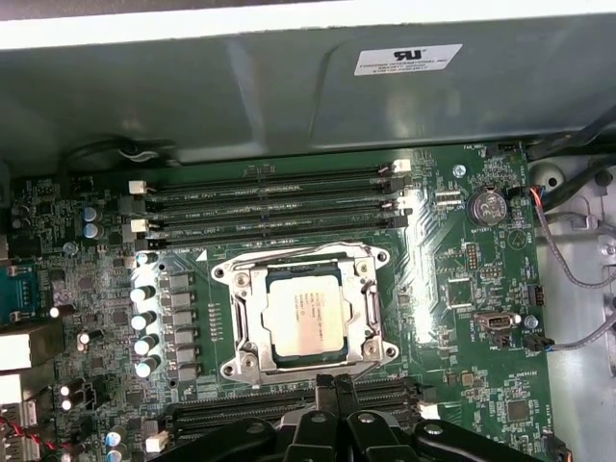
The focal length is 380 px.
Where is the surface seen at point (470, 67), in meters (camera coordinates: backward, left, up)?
(-0.128, -0.055, 0.057)

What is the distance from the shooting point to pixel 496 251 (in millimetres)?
228

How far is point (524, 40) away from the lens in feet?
0.368

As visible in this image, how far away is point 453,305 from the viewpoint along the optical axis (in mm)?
226

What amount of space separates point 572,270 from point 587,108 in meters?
0.109

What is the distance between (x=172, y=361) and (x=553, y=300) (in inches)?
9.39

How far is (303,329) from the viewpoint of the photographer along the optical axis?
21.2cm

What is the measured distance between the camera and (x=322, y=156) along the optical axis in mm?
222

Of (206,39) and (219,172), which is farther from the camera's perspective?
(219,172)

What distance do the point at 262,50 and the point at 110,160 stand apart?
0.429 ft

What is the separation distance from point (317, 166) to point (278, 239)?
1.89 inches

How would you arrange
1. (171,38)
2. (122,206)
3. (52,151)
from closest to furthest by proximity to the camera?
(171,38), (52,151), (122,206)

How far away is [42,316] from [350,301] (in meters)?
0.173

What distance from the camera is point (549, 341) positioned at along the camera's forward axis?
0.215 meters

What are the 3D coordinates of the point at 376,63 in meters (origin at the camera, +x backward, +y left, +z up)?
(-0.119, -0.022, 0.054)

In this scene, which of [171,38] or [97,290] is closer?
[171,38]

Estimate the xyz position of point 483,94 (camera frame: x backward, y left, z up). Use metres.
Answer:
(-0.155, -0.073, 0.058)

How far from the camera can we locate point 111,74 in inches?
4.62

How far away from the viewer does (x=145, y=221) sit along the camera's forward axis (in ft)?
0.650

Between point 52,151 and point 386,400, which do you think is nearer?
point 52,151

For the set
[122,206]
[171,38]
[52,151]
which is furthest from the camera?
[122,206]

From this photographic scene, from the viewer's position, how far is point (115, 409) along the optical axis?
21.3cm
